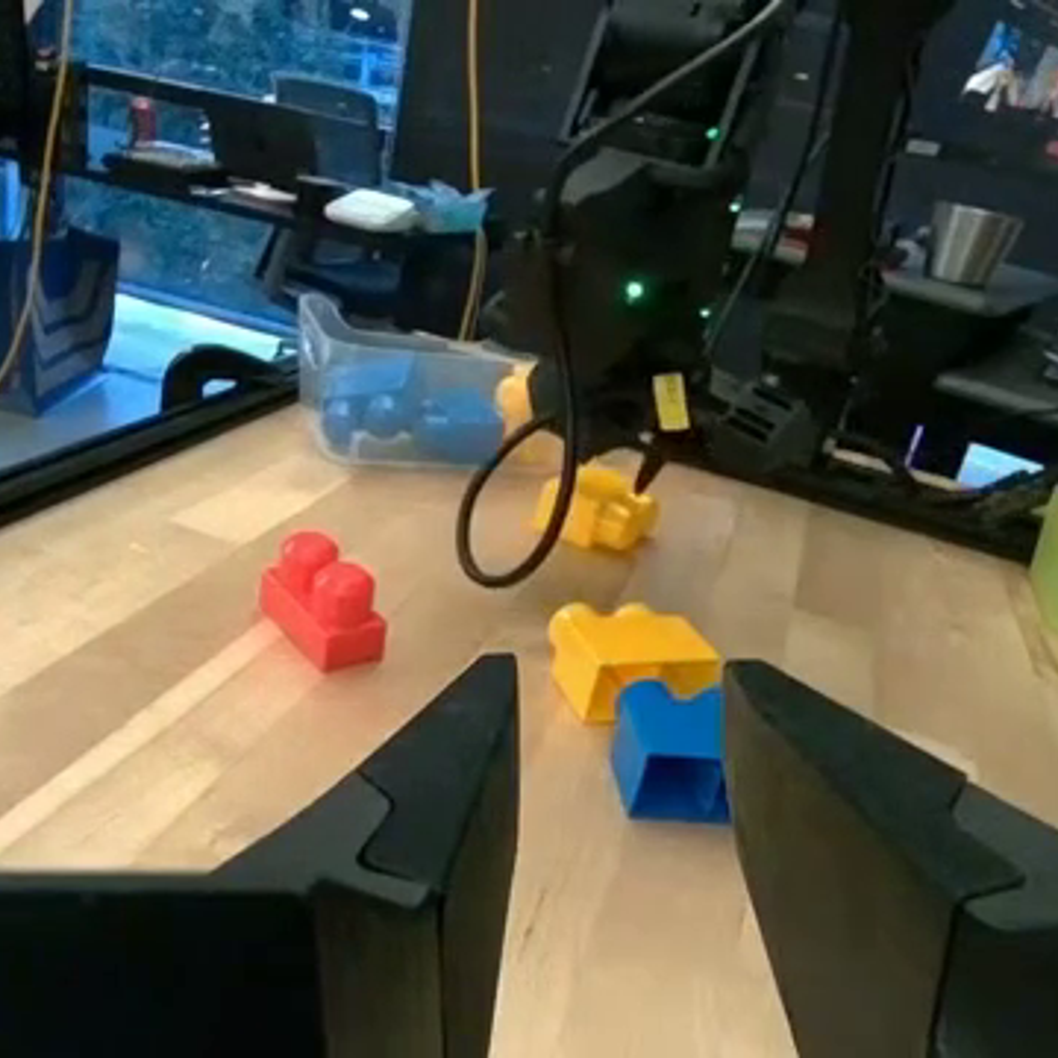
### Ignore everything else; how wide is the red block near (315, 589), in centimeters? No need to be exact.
about 5 cm

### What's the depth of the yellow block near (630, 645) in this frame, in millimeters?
about 419 mm

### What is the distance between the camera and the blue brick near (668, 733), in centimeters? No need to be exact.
about 37 cm

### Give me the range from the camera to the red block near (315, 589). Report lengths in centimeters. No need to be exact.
about 42 cm

